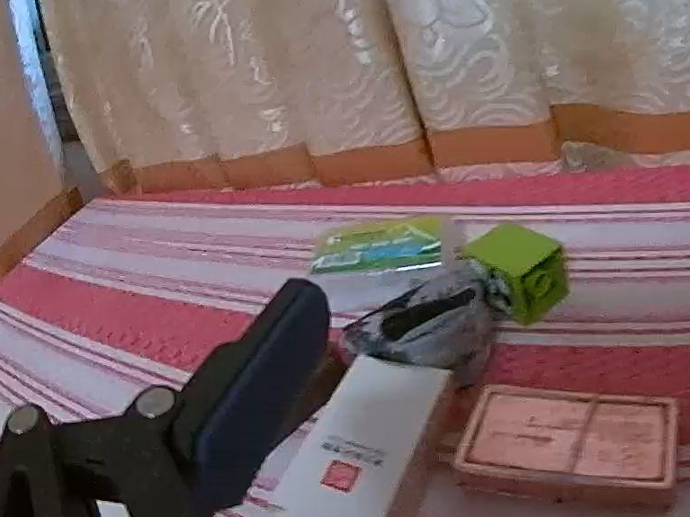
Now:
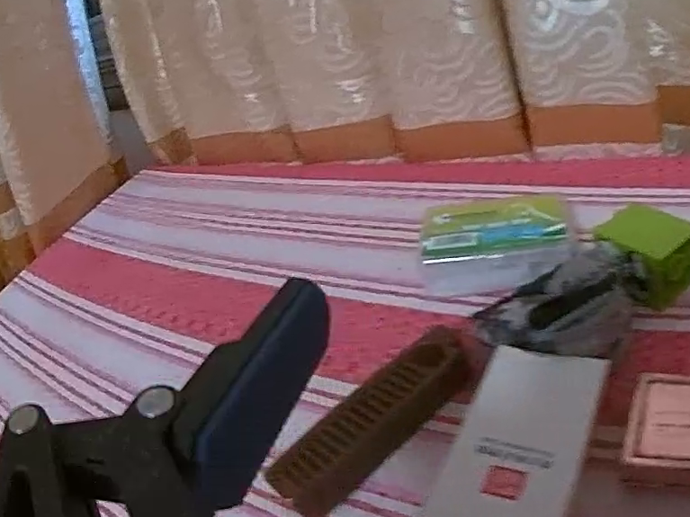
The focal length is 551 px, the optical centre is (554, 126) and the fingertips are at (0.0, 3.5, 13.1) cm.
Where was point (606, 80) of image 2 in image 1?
[495, 102]
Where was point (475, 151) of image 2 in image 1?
[384, 174]
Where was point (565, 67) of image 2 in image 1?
[455, 92]
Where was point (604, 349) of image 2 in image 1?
[455, 360]
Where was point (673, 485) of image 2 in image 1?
[504, 491]
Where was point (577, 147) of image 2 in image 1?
[478, 168]
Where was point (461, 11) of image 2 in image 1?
[358, 42]
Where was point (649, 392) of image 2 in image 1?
[490, 402]
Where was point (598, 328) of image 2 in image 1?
[449, 341]
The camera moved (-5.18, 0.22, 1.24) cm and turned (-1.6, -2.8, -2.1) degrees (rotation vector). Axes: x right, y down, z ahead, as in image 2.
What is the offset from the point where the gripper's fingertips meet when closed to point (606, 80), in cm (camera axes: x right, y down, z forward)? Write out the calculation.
Same point in image 1: (495, 102)
Lens distortion: small
With the camera's turn undone = (495, 102) rotated by (1.6, 2.8, 2.1) degrees = (523, 85)
Parallax in x = 523 - 606 = -83 px
Pixels from centre = 523 - 554 = -31 px
Depth = (focal length * move right - pixels from centre * move ahead) / parallax = (551 * (-5.18) - (-31) * 1.24) / (-83) = (-2854.18 - (-38.44)) / (-83) = -2815.74 / (-83) = 33.9 cm
Right of the camera = (x - centre x) * depth / focal length = (606 - 554) * 33.9 / 551 = 3.2 cm
Down from the camera = (y - centre y) * depth / focal length = (80 - 126) * 33.9 / 551 = -2.8 cm
Offset = (right, down, depth) - fingertips = (3.2, -2.8, 33.9) - (0.0, 3.5, 13.1) = (3.2, -6.3, 20.8) cm
Would the fingertips close on that exact spot? no
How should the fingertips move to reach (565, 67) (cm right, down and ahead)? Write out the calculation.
Same point in image 1: (455, 92)
Lens distortion: small
With the camera's turn undone = (455, 92) rotated by (1.6, 2.8, 2.1) degrees = (484, 74)
Parallax in x = 484 - 565 = -81 px
Pixels from centre = 484 - 554 = -70 px
Depth = (focal length * move right - pixels from centre * move ahead) / parallax = (551 * (-5.18) - (-70) * 1.24) / (-81) = (-2854.18 - (-86.8)) / (-81) = -2767.38 / (-81) = 34.2 cm
Right of the camera = (x - centre x) * depth / focal length = (565 - 554) * 34.2 / 551 = 0.7 cm
Down from the camera = (y - centre y) * depth / focal length = (67 - 126) * 34.2 / 551 = -3.7 cm
Offset = (right, down, depth) - fingertips = (0.7, -3.7, 34.2) - (0.0, 3.5, 13.1) = (0.7, -7.2, 21.1) cm
Would the fingertips close on that exact spot? no
